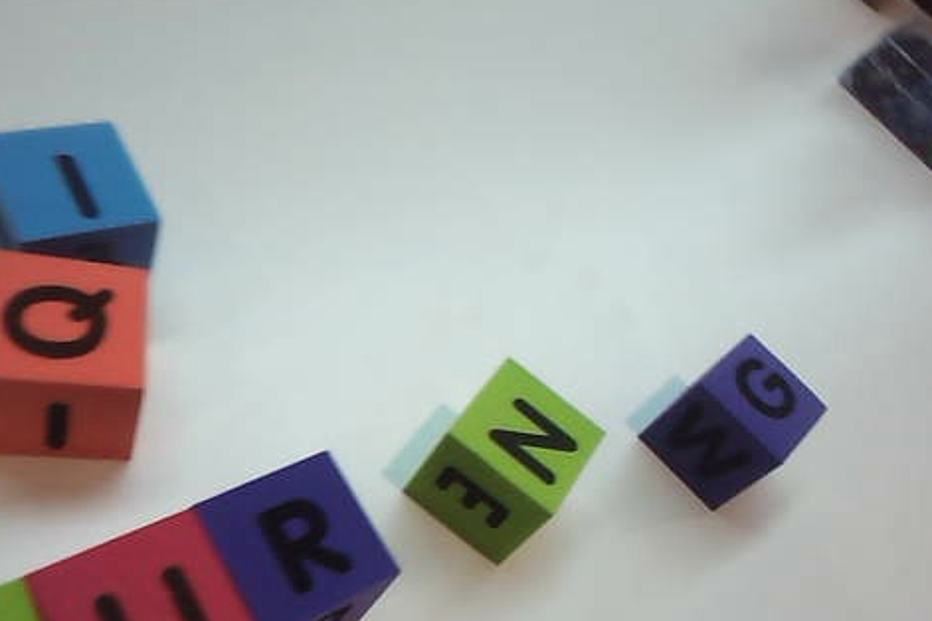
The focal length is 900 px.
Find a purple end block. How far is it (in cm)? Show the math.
Pixel: (303, 550)
Edge pixels: (237, 585), (373, 527)
Size in the image = √((373 - 237)² + (585 - 527)²) = 148 px
True size ≈ 4.9 cm
Distance from the camera = focal length · true size / size in the image = 900 · 4.9 / 148 = 29.8 cm
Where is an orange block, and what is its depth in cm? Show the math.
Pixel: (60, 356)
Edge pixels: (53, 454), (67, 259)
Size in the image = √((67 - 53)² + (454 - 259)²) = 196 px
True size ≈ 6.9 cm
Distance from the camera = focal length · true size / size in the image = 900 · 6.9 / 196 = 31.7 cm
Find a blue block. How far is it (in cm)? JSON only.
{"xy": [60, 188], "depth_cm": 32.5}
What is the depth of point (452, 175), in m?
0.485
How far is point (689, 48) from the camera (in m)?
0.649
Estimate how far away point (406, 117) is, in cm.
49.6
